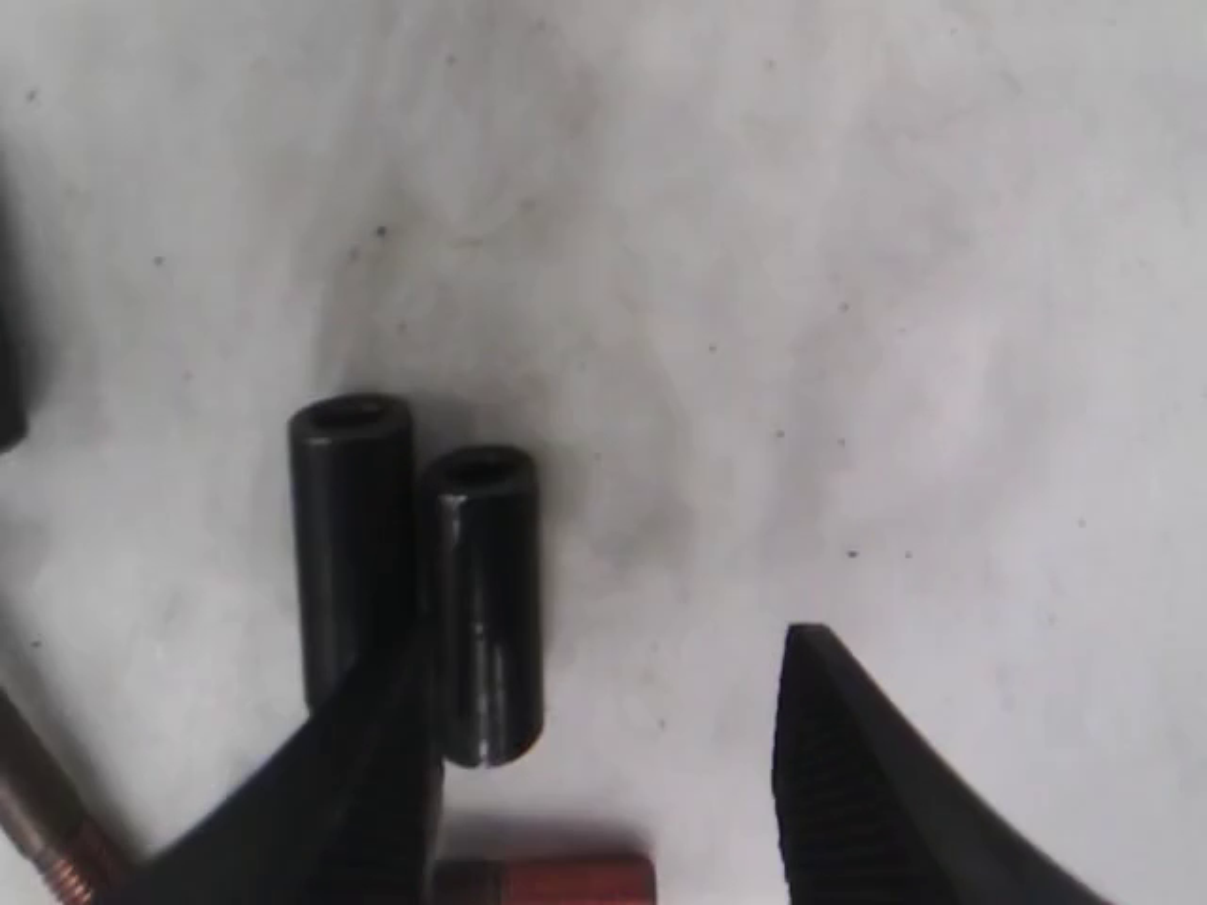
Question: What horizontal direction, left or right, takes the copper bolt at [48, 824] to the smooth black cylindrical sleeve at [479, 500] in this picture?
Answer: Right.

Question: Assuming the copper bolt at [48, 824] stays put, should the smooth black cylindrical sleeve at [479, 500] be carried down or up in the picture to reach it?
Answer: Down.

